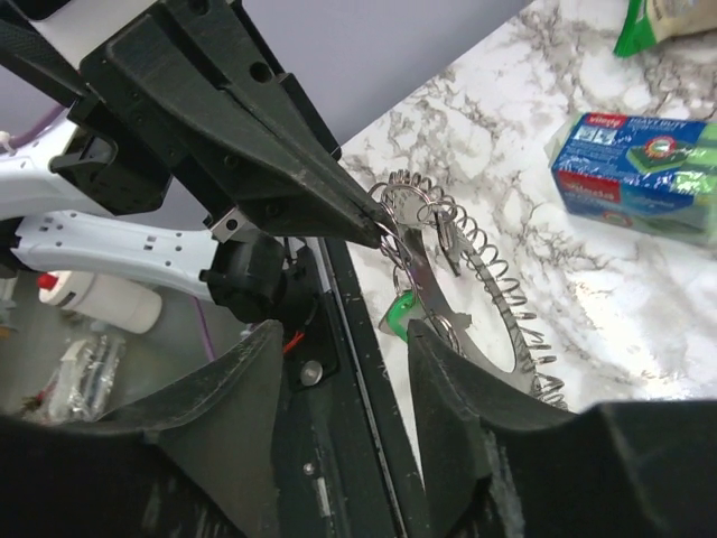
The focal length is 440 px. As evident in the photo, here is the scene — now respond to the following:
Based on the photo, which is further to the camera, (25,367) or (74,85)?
(25,367)

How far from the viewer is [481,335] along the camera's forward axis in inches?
16.26

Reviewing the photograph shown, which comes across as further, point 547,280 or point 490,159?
point 490,159

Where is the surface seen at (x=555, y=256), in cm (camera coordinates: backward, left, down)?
(-41.1, -18.2, -1.4)

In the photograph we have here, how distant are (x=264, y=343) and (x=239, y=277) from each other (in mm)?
334

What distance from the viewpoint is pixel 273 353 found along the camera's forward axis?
0.129 metres

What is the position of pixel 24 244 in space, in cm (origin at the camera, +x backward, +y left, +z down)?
(-42.6, 33.0, -2.6)

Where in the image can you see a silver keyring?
(409, 204)

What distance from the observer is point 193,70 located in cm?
16.6

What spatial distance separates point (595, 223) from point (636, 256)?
4.9 cm

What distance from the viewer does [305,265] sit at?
58.9 centimetres

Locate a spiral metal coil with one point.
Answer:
[499,298]

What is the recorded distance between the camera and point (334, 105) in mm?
670

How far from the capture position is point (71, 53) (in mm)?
164

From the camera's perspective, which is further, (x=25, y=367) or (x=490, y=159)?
(x=25, y=367)

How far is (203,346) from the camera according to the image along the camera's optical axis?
0.648 m

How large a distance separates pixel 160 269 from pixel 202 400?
399 mm

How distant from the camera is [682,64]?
1.403ft

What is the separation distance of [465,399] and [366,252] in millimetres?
474
